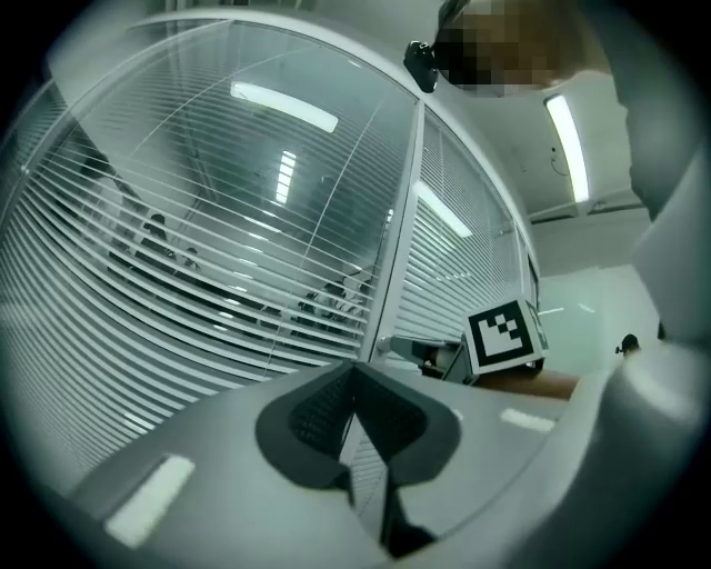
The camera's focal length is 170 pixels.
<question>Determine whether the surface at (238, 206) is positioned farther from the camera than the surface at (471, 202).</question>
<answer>No.</answer>
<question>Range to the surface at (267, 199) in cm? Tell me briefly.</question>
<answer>I'd estimate 23.7 cm.</answer>
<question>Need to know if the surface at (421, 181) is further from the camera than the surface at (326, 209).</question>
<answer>Yes.</answer>
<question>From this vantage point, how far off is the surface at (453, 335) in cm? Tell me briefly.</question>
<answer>Its depth is about 41.7 cm.</answer>
